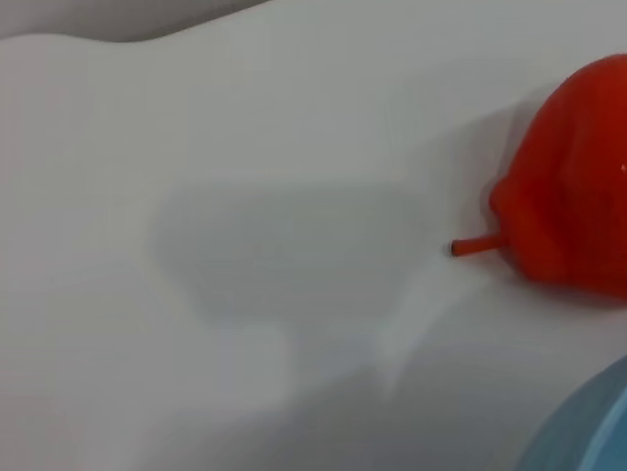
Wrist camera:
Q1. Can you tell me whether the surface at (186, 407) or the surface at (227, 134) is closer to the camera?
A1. the surface at (186, 407)

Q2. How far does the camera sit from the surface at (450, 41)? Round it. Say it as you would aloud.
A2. thirty-four centimetres

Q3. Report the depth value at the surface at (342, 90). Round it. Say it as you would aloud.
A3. thirty-three centimetres

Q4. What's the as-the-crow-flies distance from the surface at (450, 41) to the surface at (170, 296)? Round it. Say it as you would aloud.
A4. sixteen centimetres

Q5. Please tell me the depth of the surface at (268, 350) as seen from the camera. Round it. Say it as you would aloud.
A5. twenty-eight centimetres

